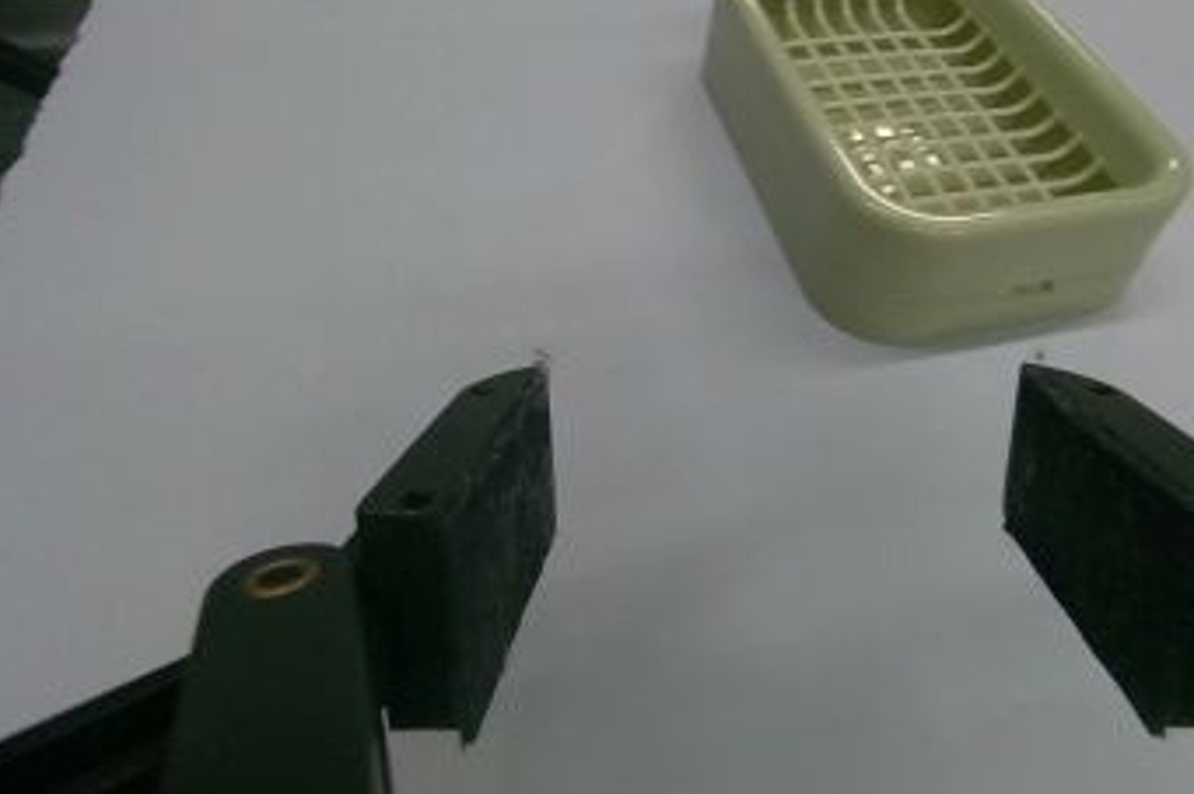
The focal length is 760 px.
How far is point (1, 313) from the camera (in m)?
0.157
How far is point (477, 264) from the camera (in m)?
0.175
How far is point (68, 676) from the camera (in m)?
0.117
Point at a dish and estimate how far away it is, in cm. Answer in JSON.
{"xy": [940, 127], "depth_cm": 19.7}
